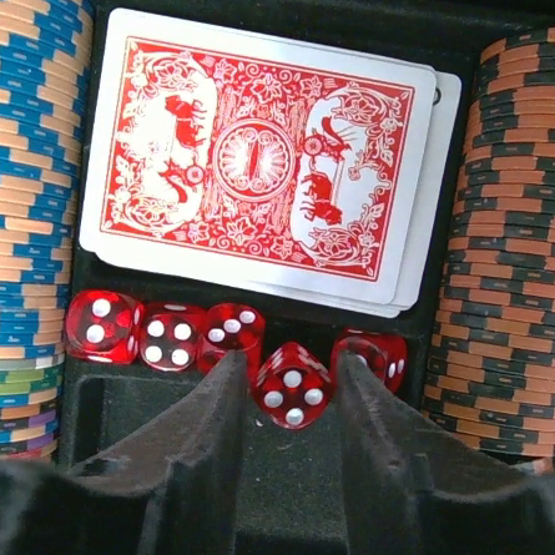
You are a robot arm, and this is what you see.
Q: Can you estimate how wide the red die @ x=104, y=317 actually is, in mm?
A: 20 millimeters
Q: Where along the depth axis is the red die @ x=104, y=317, counting from the camera, in mm?
A: 144 millimeters
